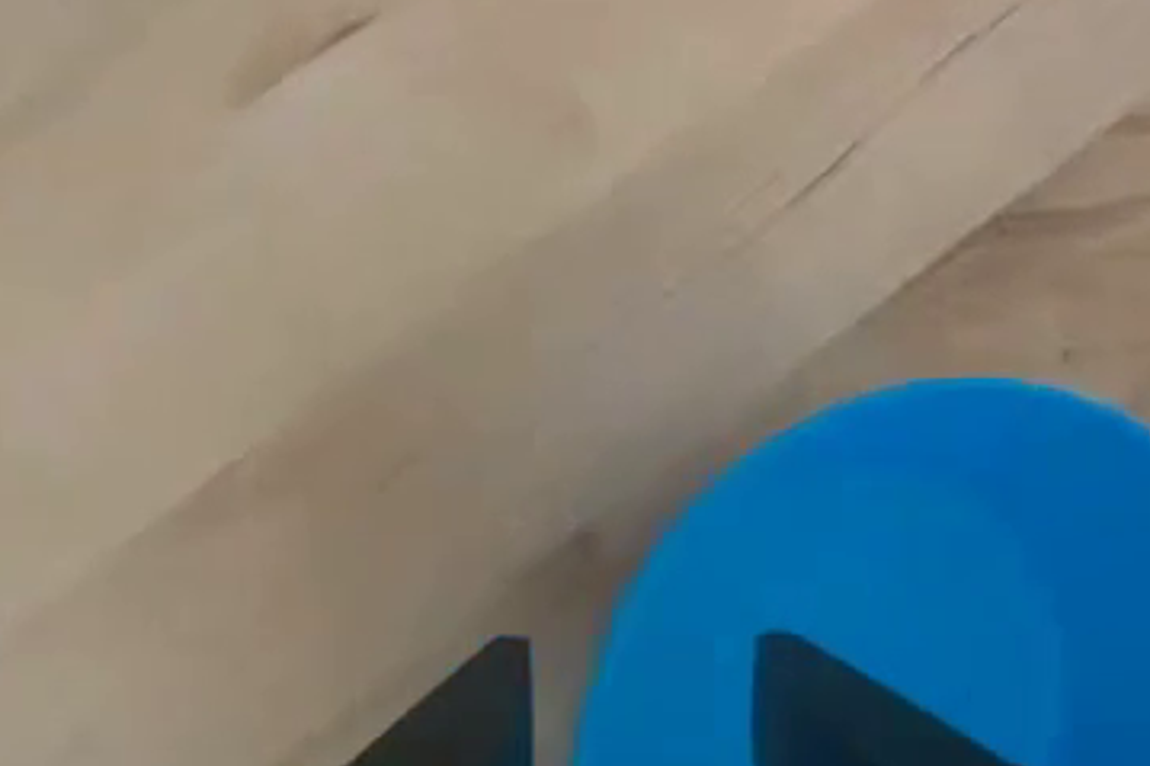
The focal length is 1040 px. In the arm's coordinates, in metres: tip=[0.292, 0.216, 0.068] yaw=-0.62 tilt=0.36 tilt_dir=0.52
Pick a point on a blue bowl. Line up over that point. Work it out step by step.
Blue bowl: pixel (969, 527)
Spot straight below the gripper: (543, 590)
Error right in the image ~ 0.066 m
Error up in the image ~ 0.013 m
Image right, in the arm's axes = (cos(yaw), sin(yaw)) = (cos(-0.62), sin(-0.62)) = (0.814, -0.581)
Image up, in the arm's axes = (-sin(yaw), cos(yaw)) = (0.581, 0.814)
Move = error right * image right + error up * image up = 0.066 * (0.814, -0.581) + 0.013 * (0.581, 0.814) = (0.061, -0.028) m
Goal = tip + move = (0.292, 0.216) + (0.061, -0.028) = (0.353, 0.188) m
Length of the move = sqrt(0.061**2 + (-0.028)**2) = 0.067 m
Already lined up (within 0.02 m)? 0.067 >= 0.02, so no
